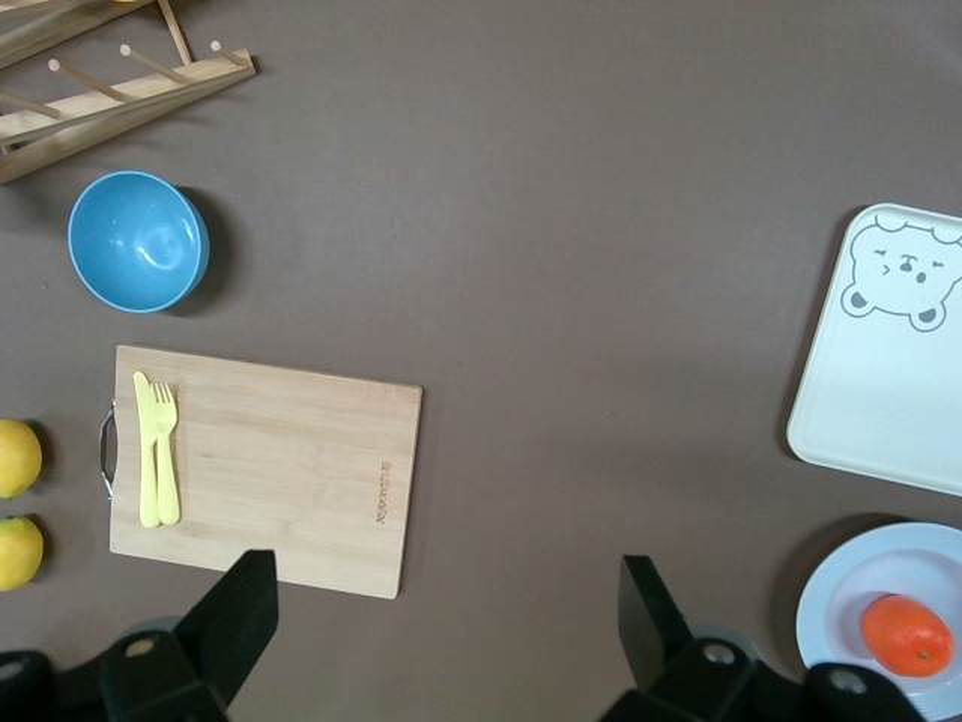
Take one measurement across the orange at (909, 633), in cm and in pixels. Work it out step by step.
Actual size: about 7.4 cm
Edges: (880, 663), (931, 612)
Size in pixels = sqrt((931 - 880)^2 + (663 - 612)^2) = 72 px
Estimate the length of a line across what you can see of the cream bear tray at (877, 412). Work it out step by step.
Actual size: about 27.0 cm
Edges: (871, 476), (927, 213)
Size in pixels = sqrt((927 - 871)^2 + (476 - 213)^2) = 269 px
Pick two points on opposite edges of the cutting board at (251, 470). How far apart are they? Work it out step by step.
Actual size: about 32.5 cm
Edges: (117, 452), (409, 493)
Size in pixels = sqrt((409 - 117)^2 + (493 - 452)^2) = 295 px
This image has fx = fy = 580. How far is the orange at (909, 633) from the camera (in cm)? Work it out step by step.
Distance = focal length * actual size / size in pixels = 580 * 7.4 / 72 = 59.6 cm
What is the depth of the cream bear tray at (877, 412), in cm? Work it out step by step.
Distance = focal length * actual size / size in pixels = 580 * 27.0 / 269 = 58.2 cm
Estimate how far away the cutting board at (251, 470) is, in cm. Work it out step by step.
Distance = focal length * actual size / size in pixels = 580 * 32.5 / 295 = 63.9 cm
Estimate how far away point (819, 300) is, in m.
0.586
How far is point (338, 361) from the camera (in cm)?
61.8
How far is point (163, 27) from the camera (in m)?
0.581
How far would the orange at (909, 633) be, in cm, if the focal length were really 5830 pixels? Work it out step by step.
Distance = focal length * actual size / size in pixels = 5830 * 7.4 / 72 = 599.2 cm
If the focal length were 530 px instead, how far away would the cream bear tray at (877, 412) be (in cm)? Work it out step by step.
Distance = focal length * actual size / size in pixels = 530 * 27.0 / 269 = 53.2 cm
